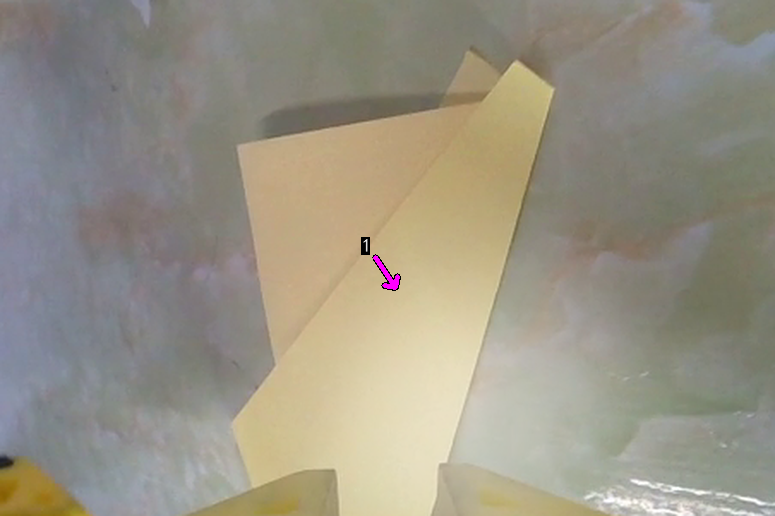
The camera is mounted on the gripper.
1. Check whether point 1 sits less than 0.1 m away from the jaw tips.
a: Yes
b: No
a: Yes
